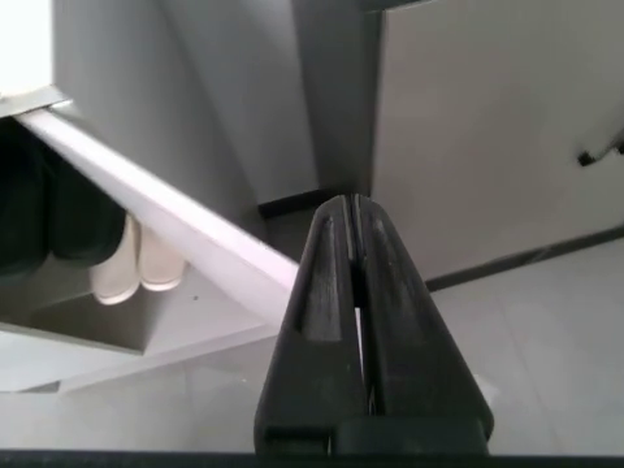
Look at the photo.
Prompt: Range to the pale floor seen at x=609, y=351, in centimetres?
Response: 98.8

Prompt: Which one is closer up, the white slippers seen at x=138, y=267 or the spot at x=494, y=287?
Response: white slippers seen at x=138, y=267

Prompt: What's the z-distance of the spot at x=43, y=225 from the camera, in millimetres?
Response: 488

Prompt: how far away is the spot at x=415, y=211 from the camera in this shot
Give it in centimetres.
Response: 50.1

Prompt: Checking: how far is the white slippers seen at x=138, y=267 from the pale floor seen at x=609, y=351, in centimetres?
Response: 105.5

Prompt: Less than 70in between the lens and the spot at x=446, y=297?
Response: Yes

